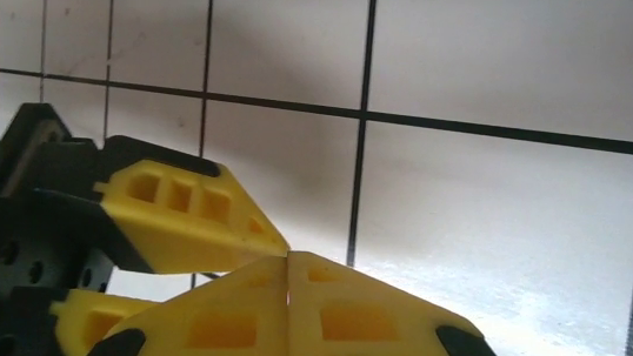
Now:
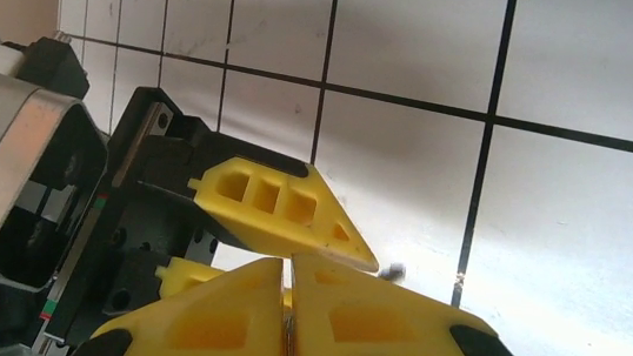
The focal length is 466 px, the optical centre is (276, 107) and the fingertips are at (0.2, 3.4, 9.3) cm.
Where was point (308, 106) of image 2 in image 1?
[192, 118]
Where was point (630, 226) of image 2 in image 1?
[494, 208]
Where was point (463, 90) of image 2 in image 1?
[336, 88]
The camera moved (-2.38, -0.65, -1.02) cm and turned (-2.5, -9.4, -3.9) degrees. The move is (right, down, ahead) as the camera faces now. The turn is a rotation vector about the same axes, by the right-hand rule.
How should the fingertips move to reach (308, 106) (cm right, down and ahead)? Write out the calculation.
Match in image 1: (192, 118)
Lens distortion: small
Corrected for the turn = (192, 118) rotated by (2.5, 9.4, 3.9) degrees = (269, 95)
Parallax in x = 269 - 308 = -39 px
Pixels from centre = 269 - 276 = -7 px
Depth = (focal length · move right - pixels from centre · move ahead) / parallax = (466 · (-2.38) - (-7) · (-1.02)) / (-39) = (-1109.08 - 7.14) / (-39) = -1116.22 / (-39) = 28.6 cm
Right of the camera = (x - centre x) · depth / focal length = (308 - 276) · 28.6 / 466 = 2.0 cm
Down from the camera = (y - centre y) · depth / focal length = (106 - 107) · 28.6 / 466 = -0.1 cm
From the fingertips = (right, down, depth) - fingertips = (2.0, -0.1, 28.6) - (0.2, 3.4, 9.3) = (1.8, -3.5, 19.3) cm
Is that point where the fingertips would close? no
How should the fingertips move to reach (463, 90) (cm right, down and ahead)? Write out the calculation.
Match in image 1: (336, 88)
Lens distortion: small
Corrected for the turn = (336, 88) rotated by (2.5, 9.4, 3.9) degrees = (418, 73)
Parallax in x = 418 - 463 = -45 px
Pixels from centre = 418 - 276 = 142 px
Depth = (focal length · move right - pixels from centre · move ahead) / parallax = (466 · (-2.38) - 142 · (-1.02)) / (-45) = (-1109.08 - (-144.84)) / (-45) = -964.24 / (-45) = 21.4 cm
Right of the camera = (x - centre x) · depth / focal length = (463 - 276) · 21.4 / 466 = 8.6 cm
Down from the camera = (y - centre y) · depth / focal length = (90 - 107) · 21.4 / 466 = -0.8 cm
From the fingertips = (right, down, depth) - fingertips = (8.6, -0.8, 21.4) - (0.2, 3.4, 9.3) = (8.4, -4.2, 12.1) cm
Is that point where the fingertips would close? no
